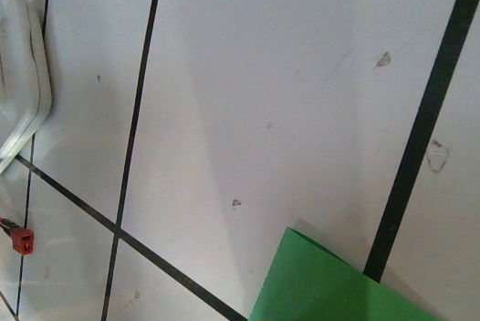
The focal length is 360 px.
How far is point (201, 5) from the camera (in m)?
0.11
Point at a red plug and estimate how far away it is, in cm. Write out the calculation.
Position in the image: (22, 237)
Edge pixels: (21, 228), (21, 254)
Size in the image = 254 - 228 = 26 px
Actual size ≈ 1.5 cm
Distance from the camera = focal length * actual size / size in the image = 360 * 1.5 / 26 = 20.8 cm
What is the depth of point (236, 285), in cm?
10.2
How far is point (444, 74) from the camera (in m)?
0.07
